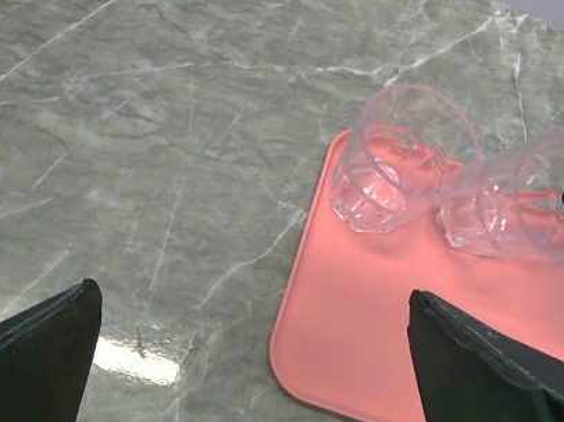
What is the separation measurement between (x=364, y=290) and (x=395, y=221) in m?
0.064

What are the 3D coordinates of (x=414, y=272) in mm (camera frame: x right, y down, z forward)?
(101, 48, 416)

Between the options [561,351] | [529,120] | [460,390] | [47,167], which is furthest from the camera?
[529,120]

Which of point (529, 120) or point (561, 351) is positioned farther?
point (529, 120)

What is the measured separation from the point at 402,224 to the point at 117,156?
0.222 metres

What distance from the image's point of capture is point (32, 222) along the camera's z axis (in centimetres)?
36.0

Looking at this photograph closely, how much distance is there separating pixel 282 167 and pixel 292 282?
93 millimetres

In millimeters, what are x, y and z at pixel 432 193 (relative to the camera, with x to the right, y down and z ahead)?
(123, -14, 447)

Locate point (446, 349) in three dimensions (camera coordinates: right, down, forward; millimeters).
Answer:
(35, 30, 116)

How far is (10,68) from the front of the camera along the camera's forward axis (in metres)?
0.399

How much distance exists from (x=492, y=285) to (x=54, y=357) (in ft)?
1.246

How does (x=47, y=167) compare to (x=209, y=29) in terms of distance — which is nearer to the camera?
(x=47, y=167)

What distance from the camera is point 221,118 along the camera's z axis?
42.8 centimetres

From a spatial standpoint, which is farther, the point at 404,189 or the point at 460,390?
the point at 404,189

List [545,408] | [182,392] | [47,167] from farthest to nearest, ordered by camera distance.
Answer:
[47,167] > [182,392] > [545,408]

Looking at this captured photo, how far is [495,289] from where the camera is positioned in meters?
0.428

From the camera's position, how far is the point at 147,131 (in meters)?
0.407

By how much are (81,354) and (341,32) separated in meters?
0.422

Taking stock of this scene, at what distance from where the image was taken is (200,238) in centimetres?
38.6

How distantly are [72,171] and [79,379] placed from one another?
0.902 feet

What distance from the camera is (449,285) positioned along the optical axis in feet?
1.376

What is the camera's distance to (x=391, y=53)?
0.499 meters

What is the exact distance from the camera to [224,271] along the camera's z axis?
1.249 ft
